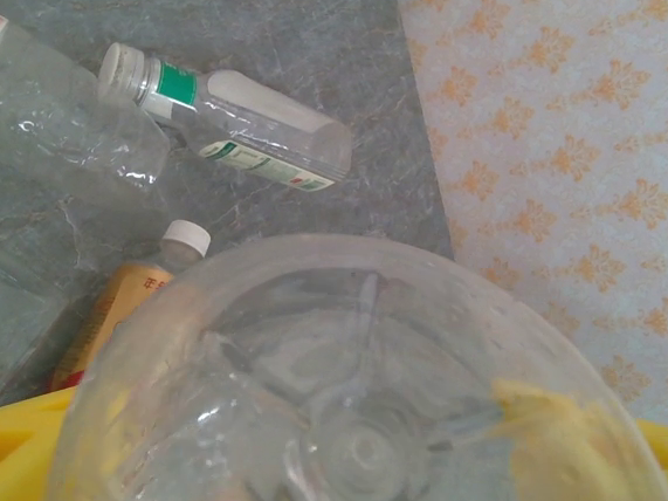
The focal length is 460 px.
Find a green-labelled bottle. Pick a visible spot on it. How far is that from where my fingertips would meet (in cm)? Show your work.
Where the fingertips would meet: pixel (299, 402), depth ~ 9.4 cm
Green-labelled bottle: pixel (241, 128), depth ~ 33.3 cm
Ahead = object depth - fingertip depth = 33.3 - 9.4 = 23.9 cm
Right of the fingertips ~ -3.9 cm
Down from the fingertips ~ -11.0 cm
Straight-line distance = sqrt(ahead**2 + right**2 + down**2) = sqrt(23.9**2 + (-3.9)**2 + (-11.0)**2) = 26.6 cm
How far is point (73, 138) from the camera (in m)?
0.251
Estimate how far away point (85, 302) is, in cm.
29.6
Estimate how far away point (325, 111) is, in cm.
49.6
